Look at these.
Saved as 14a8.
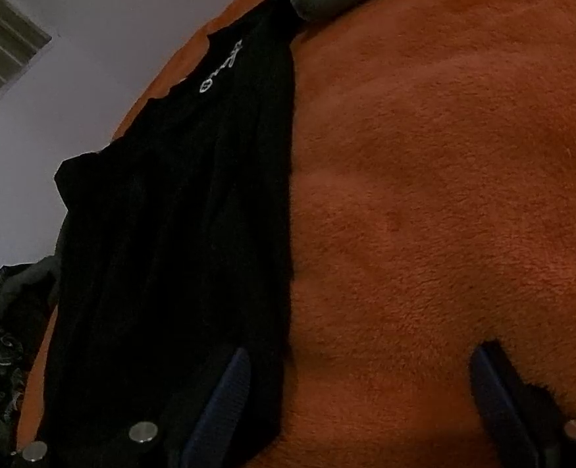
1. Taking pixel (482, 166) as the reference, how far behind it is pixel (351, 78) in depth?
Around 10.9 centimeters.
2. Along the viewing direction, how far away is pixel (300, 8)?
Around 31.7 centimeters.
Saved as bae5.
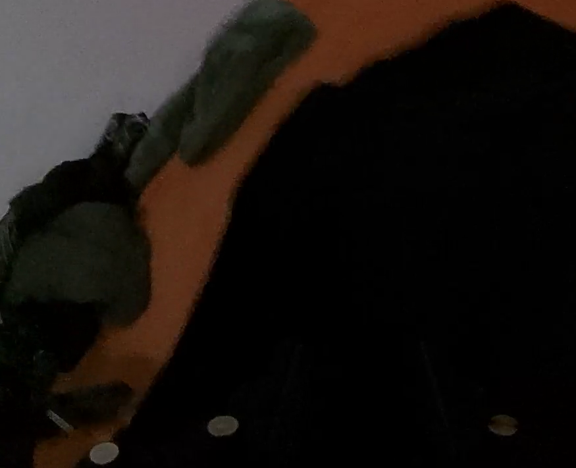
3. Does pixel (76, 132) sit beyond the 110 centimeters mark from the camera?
No.
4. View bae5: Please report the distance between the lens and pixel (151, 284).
Around 36.0 centimeters.
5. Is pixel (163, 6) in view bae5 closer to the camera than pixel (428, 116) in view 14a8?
No.
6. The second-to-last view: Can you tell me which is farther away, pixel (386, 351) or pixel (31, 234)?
Pixel (31, 234).
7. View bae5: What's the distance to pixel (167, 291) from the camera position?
Around 34.2 centimeters.
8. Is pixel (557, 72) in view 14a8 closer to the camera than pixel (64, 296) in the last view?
Yes.
